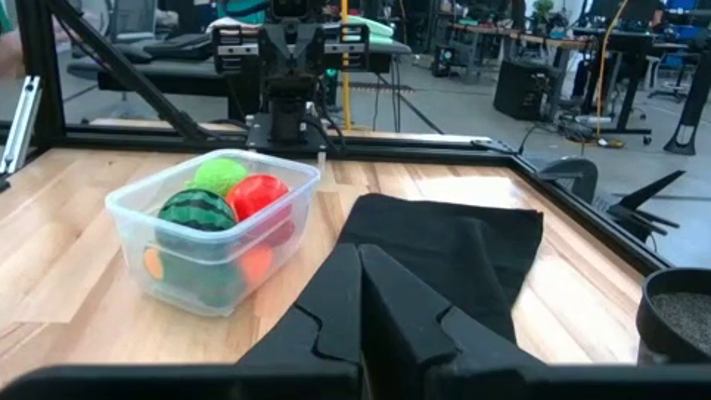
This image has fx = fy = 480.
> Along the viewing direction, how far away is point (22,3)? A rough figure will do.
60 cm.
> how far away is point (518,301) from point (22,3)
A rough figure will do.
70 cm.
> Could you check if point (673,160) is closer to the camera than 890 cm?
Yes.
